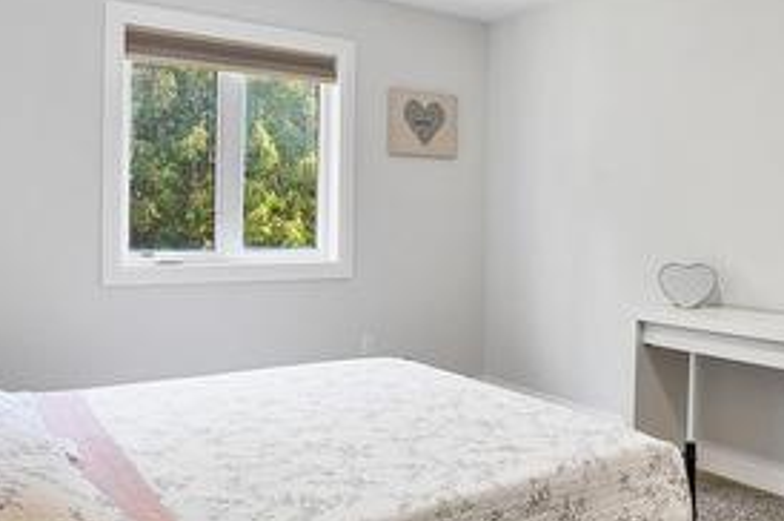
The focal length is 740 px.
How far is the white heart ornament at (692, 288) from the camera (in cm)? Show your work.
Edge pixels: (657, 285), (720, 285)
Physical span ≈ 28.6 cm
Span in pixels = 720 - 657 = 63 px
Depth = focal length · physical span / span in pixels = 740 · 28.6 / 63 = 335.9 cm
